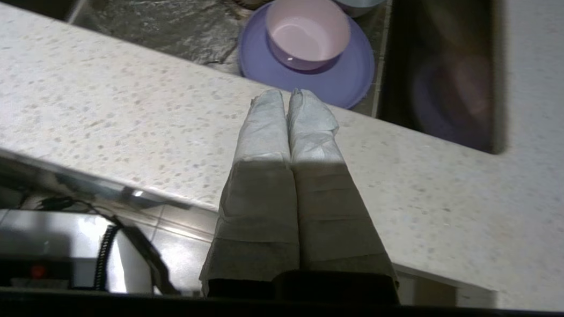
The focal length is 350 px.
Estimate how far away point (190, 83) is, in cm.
24.5
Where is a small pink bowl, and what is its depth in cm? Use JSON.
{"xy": [307, 22], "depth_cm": 52.2}
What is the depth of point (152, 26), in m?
0.52
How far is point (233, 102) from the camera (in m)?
0.24
